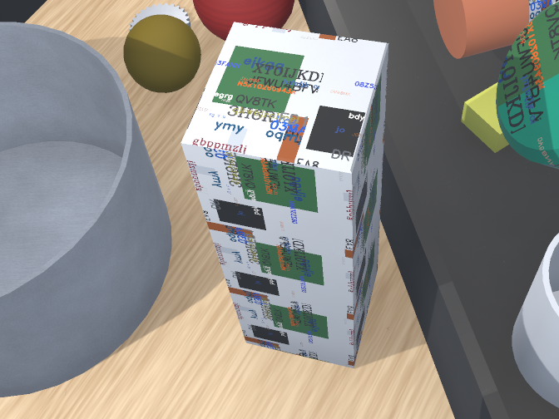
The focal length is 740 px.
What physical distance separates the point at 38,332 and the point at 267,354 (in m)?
0.133

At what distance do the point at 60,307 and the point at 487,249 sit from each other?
0.258m

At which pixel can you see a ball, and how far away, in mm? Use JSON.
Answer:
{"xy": [161, 53], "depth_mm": 518}

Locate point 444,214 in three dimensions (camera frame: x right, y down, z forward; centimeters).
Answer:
(10.7, 0.3, 48.0)

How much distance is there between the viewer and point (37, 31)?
448mm

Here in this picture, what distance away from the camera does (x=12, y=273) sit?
484 millimetres

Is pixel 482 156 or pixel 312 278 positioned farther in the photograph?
pixel 482 156

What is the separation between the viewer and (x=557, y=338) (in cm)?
35.8

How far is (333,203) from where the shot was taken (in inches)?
11.28

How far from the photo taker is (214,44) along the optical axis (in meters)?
0.587

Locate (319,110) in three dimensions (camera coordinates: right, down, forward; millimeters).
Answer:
(15, -38, 282)

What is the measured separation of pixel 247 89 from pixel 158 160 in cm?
24.9

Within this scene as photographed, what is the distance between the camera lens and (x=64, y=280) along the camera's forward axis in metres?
0.370

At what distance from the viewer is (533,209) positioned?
476mm

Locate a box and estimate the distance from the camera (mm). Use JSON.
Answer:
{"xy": [294, 184], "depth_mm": 283}

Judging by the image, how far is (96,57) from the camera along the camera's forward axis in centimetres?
42.9

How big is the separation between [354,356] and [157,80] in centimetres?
24.4
